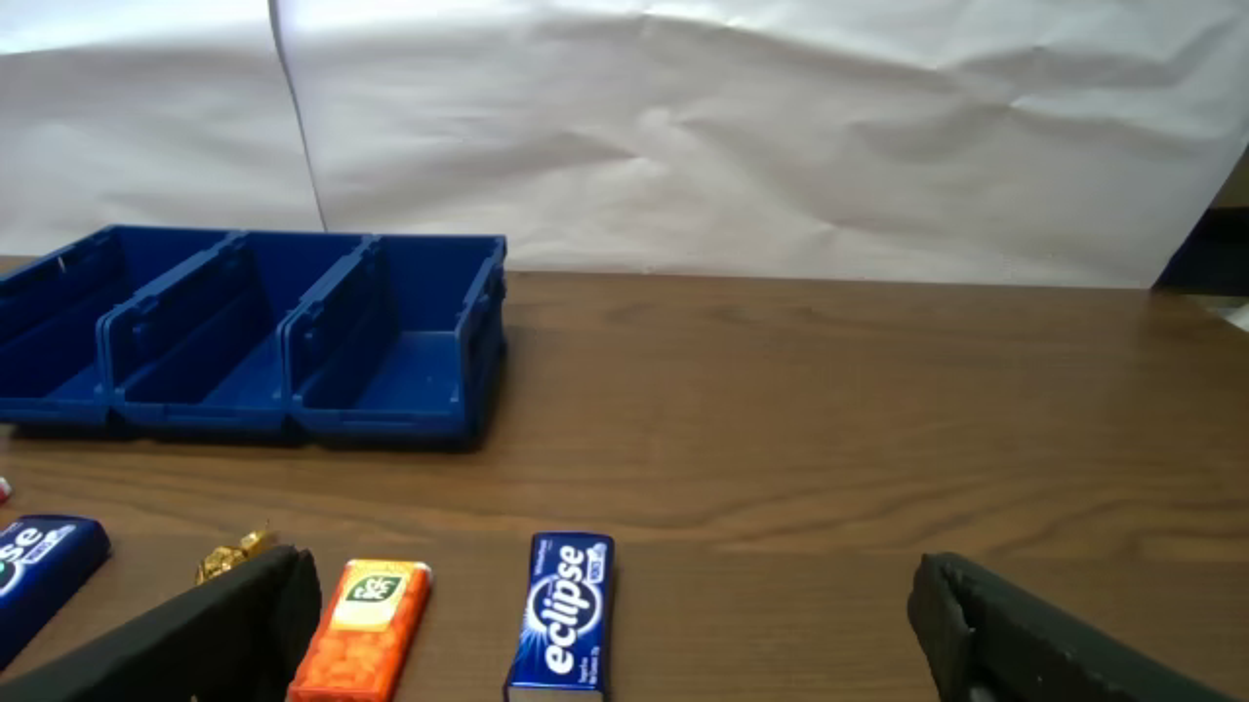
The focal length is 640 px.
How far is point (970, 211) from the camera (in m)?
0.577
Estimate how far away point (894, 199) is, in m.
0.571
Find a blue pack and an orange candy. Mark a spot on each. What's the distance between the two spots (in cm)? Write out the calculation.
Blue pack: pixel (561, 654), depth ≈ 24.0 cm
Orange candy: pixel (358, 650), depth ≈ 24.8 cm
Offset across the image ≈ 8.0 cm
Depth offset = 24.8 - 24.0 = 0.8 cm
Total distance = √(offset across the image² + depth offset²) = √(8.0² + 0.8²) = 8.0 cm
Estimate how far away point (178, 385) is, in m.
0.393
